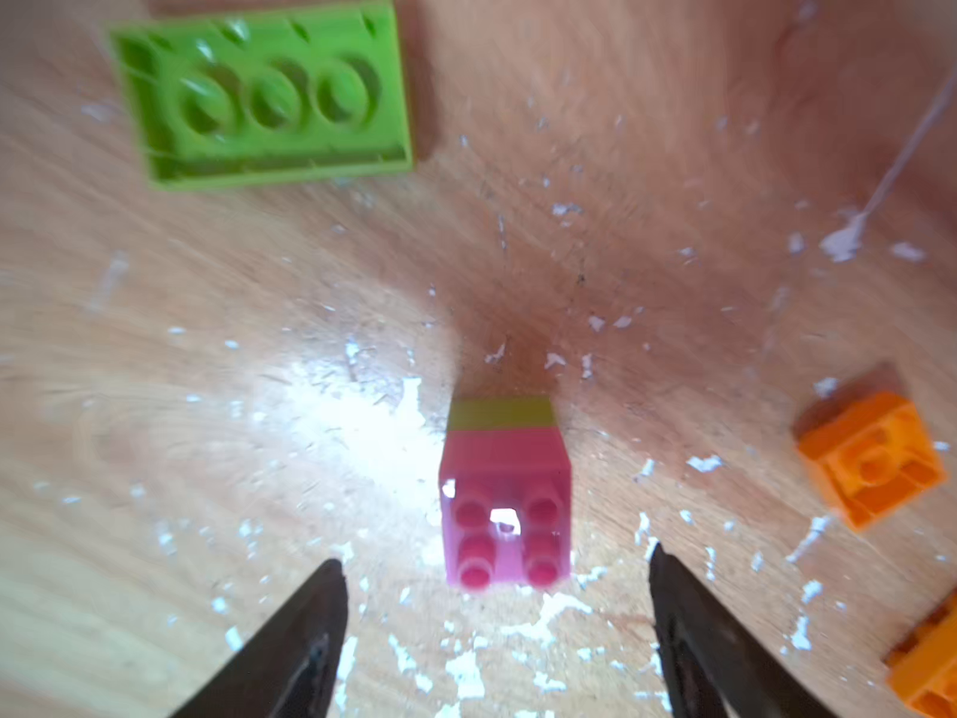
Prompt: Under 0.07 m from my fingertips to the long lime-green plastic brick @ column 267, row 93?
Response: no

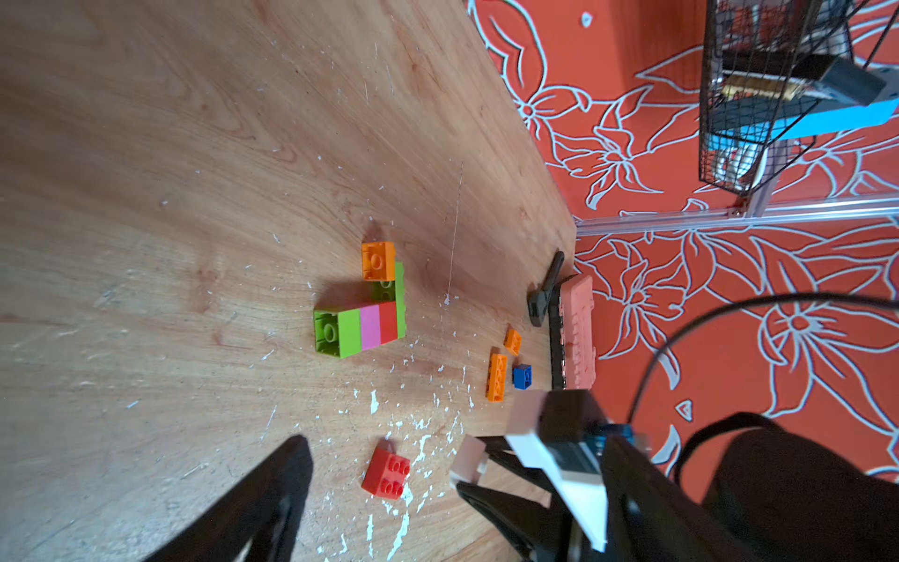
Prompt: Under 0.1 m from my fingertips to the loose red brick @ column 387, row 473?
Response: no

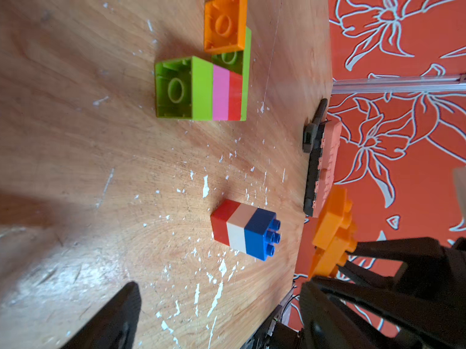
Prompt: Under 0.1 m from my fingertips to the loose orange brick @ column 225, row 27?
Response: no

